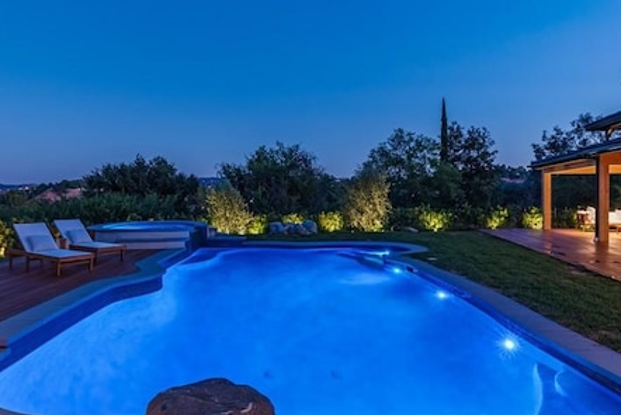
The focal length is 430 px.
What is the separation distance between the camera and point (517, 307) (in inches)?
203

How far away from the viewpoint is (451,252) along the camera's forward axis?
971cm

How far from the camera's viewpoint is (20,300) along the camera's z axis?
5.03 m

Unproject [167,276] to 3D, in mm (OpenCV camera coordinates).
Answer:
(-2670, 1282, 7884)

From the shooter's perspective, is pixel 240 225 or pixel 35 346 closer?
pixel 35 346

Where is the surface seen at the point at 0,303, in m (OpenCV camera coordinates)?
(-3.66, 1.13, 4.86)

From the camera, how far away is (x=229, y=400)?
213 centimetres

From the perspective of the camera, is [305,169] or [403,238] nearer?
[403,238]

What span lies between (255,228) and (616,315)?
32.4ft

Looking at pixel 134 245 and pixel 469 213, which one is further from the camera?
pixel 469 213

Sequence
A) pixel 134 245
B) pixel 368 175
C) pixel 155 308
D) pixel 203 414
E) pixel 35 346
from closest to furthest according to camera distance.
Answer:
pixel 203 414, pixel 35 346, pixel 155 308, pixel 134 245, pixel 368 175

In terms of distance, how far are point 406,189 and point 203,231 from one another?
32.5 feet

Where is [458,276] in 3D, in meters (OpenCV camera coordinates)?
(2.34, 1.09, 7.05)

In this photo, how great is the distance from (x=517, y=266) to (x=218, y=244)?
7012 millimetres

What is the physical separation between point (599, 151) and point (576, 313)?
644cm

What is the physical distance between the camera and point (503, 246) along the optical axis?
10663mm

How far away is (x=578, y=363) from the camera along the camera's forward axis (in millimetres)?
3590

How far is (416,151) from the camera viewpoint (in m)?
19.8

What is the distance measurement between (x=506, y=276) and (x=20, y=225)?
830 centimetres

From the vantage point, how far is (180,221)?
12890mm

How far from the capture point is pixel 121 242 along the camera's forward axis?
9.73 metres

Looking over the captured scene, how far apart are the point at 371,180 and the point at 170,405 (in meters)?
12.4

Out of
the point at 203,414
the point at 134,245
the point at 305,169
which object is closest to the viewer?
the point at 203,414
